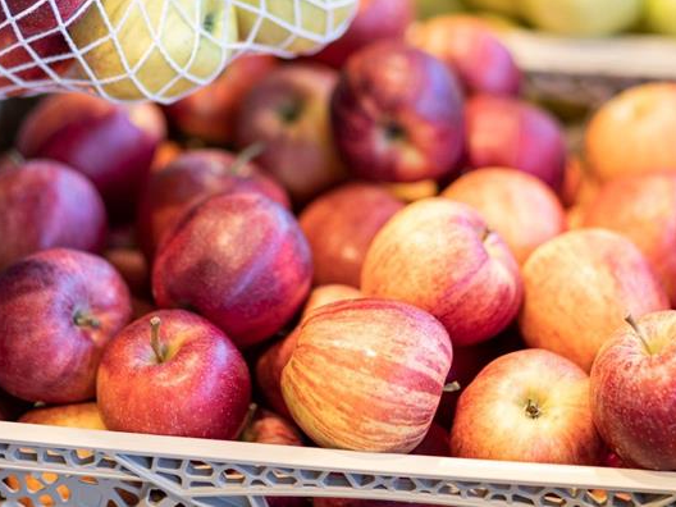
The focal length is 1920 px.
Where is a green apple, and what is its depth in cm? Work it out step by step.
Position in the image: (155, 28)
Opposite edges: (81, 56), (228, 0)
Apparent size = √((228 − 81)² + (56 − 0)²) = 157 px
Actual size ≈ 7.0 cm
Distance = focal length × actual size ÷ apparent size = 1920 × 7.0 ÷ 157 = 85.6 cm
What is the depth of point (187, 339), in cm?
86.2
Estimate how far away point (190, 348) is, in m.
0.855
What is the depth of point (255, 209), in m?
0.922
